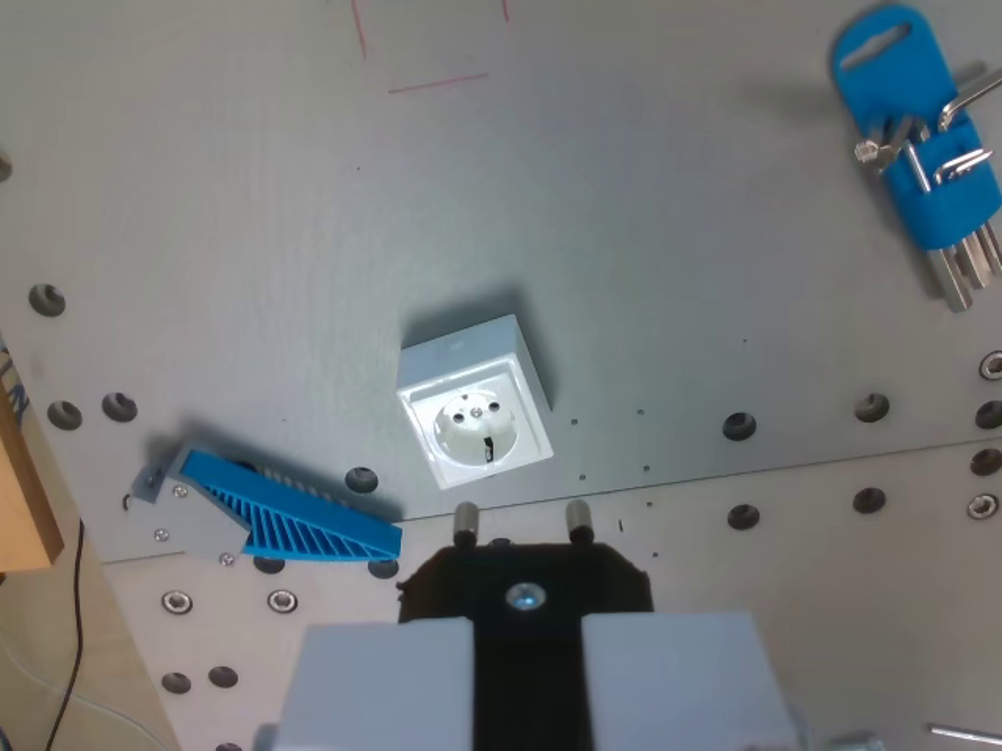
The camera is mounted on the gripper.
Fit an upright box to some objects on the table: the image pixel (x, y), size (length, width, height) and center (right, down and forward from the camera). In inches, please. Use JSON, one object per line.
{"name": "white power socket", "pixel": [473, 399], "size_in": [2.5, 2.4, 2.0], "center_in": [-0.4, 0.4, 18.8]}
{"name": "blue gray plastic bracket", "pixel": [209, 504], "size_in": [5.4, 1.6, 1.6], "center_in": [-4.9, 3.0, 20.3]}

